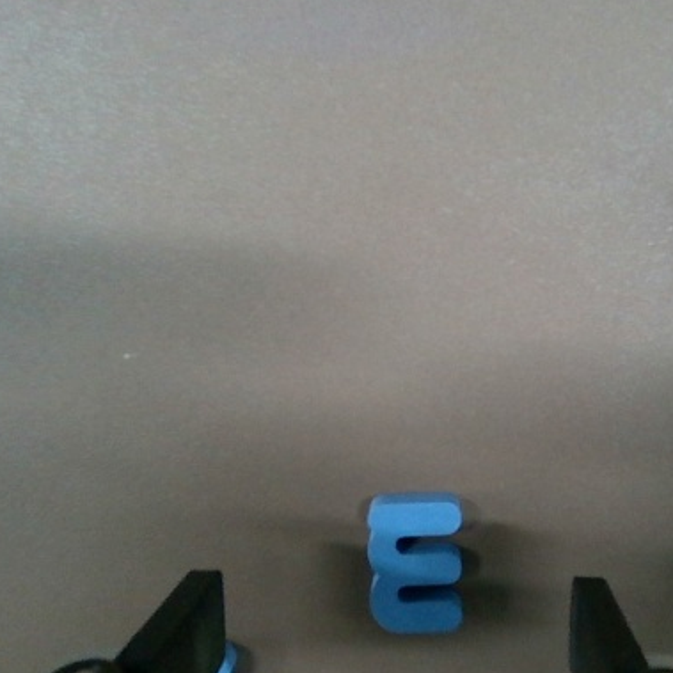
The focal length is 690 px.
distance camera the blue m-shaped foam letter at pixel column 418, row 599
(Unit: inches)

7.1

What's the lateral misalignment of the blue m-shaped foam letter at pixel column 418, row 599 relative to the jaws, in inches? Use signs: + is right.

+0.2

